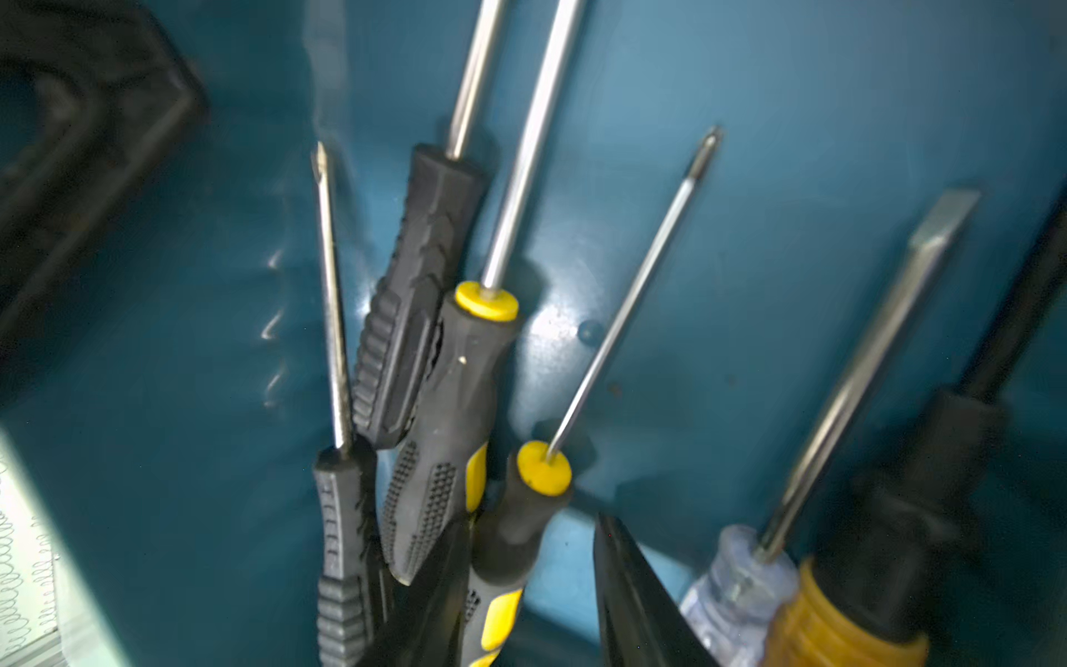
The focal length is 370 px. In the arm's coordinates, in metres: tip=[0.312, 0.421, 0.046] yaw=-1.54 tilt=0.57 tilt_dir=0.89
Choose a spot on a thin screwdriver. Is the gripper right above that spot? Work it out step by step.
Thin screwdriver: pixel (543, 469)
Going straight down, the gripper lands at: (530, 541)
Gap right in the image: about 0.004 m
Gap up in the image: about 0.018 m
Image right, in the arm's axes = (cos(yaw), sin(yaw)) = (cos(-1.54), sin(-1.54)) = (0.031, -1.000)
Image up, in the arm's axes = (-sin(yaw), cos(yaw)) = (1.000, 0.031)
Move = gap right * image right + gap up * image up = 0.004 * (0.031, -1.000) + 0.018 * (1.000, 0.031) = (0.018, -0.003) m
New position = tip + move = (0.312, 0.421) + (0.018, -0.003) = (0.330, 0.418) m
Length of the move = sqrt(0.018^2 + (-0.003)^2) = 0.018 m
Lined up (within 0.02 m)? 0.018 < 0.02, so yes
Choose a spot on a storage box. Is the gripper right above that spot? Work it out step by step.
Storage box: pixel (779, 173)
Going straight down, the gripper lands at: (530, 541)
Gap right in the image: about 0.048 m
Gap up in the image: about 0.080 m
Image right, in the arm's axes = (cos(yaw), sin(yaw)) = (cos(-1.54), sin(-1.54)) = (0.031, -1.000)
Image up, in the arm's axes = (-sin(yaw), cos(yaw)) = (1.000, 0.031)
Move = gap right * image right + gap up * image up = 0.048 * (0.031, -1.000) + 0.080 * (1.000, 0.031) = (0.081, -0.046) m
New position = tip + move = (0.312, 0.421) + (0.081, -0.046) = (0.393, 0.375) m
Length of the move = sqrt(0.081^2 + (-0.046)^2) = 0.093 m
Lined up (within 0.02 m)? 0.093 >= 0.02, so no
